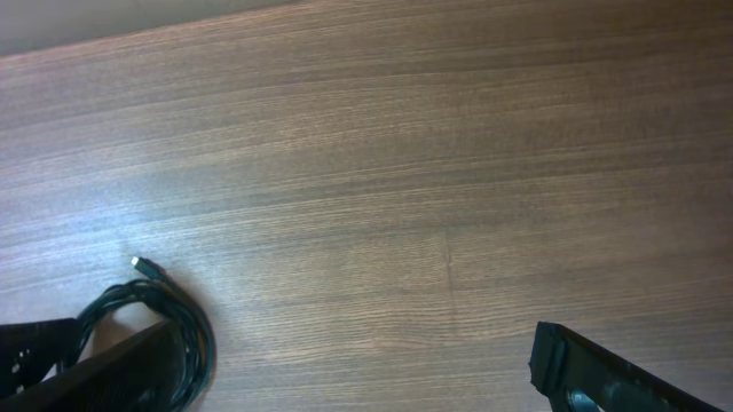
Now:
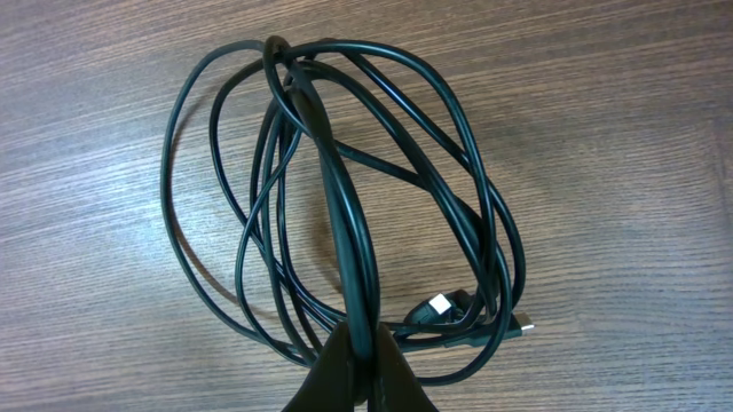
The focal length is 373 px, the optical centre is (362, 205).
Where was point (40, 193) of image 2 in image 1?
[60, 256]
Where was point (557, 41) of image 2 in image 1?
[370, 184]
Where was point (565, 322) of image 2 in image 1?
[366, 342]
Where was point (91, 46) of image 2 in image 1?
[106, 167]
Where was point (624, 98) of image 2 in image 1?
[403, 217]
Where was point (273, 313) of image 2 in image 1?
hidden
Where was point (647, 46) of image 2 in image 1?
[415, 190]
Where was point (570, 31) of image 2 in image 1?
[377, 179]
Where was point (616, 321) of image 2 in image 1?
[393, 341]
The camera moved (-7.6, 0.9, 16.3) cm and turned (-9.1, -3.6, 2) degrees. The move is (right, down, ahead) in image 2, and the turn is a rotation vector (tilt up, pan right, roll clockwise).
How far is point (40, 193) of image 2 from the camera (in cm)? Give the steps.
Same point in image 1: (60, 256)
Lens distortion: small
Corrected for the turn = (60, 256) rotated by (9.1, 3.6, -2) degrees = (101, 205)
Disparity in x = 101 - 40 = 61 px
Pixels from centre = 101 - 362 = -261 px
Depth = (focal length * move right - pixels from centre * move ahead) / disparity = (373 * (-7.6) - (-261) * 16.3) / 61 = (-2834.8 - (-4254.3)) / 61 = 1419.5 / 61 = 23.3 cm
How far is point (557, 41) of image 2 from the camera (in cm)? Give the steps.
Same point in image 1: (370, 184)
Lens distortion: small
Corrected for the turn = (370, 184) rotated by (9.1, 3.6, -2) degrees = (392, 123)
Disparity in x = 392 - 557 = -165 px
Pixels from centre = 392 - 362 = 30 px
Depth = (focal length * move right - pixels from centre * move ahead) / disparity = (373 * (-7.6) - 30 * 16.3) / (-165) = (-2834.8 - 489) / (-165) = -3323.8 / (-165) = 20.1 cm
